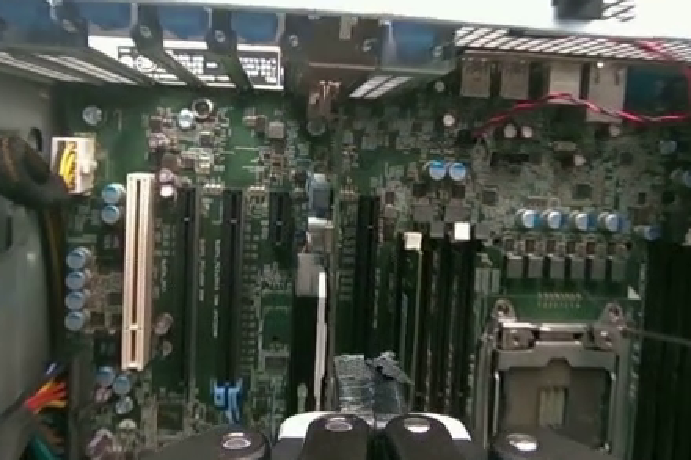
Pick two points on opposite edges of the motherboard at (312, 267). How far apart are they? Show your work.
True size ≈ 27.0 cm
Edge pixels: (66, 277), (643, 254)
Size in the image = √((643 − 66)² + (277 − 254)²) = 577 px
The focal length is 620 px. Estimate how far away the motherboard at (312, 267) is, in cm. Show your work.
Depth = focal length × true size ÷ size in the image = 620 × 27.0 ÷ 577 = 29.0 cm
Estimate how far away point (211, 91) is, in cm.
27.9
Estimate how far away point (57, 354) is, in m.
0.267
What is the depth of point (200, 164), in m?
0.280
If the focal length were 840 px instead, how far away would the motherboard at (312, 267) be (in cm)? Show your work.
Depth = focal length × true size ÷ size in the image = 840 × 27.0 ÷ 577 = 39.3 cm
